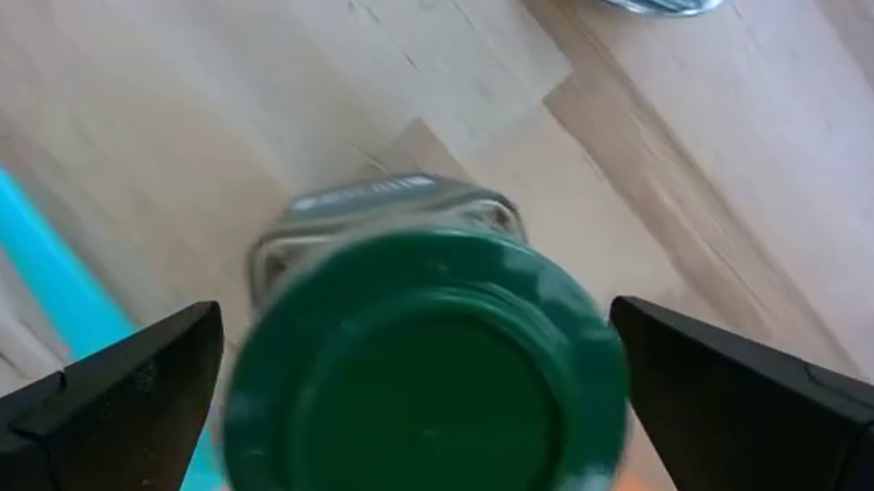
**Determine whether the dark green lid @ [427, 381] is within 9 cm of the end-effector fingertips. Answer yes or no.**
Yes.

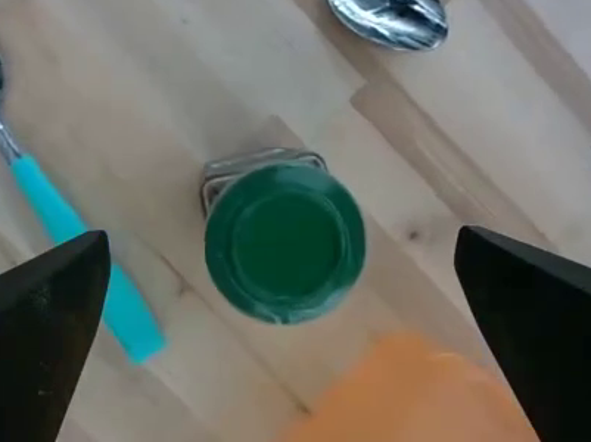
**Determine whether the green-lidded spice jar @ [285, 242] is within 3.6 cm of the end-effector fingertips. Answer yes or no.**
Yes.

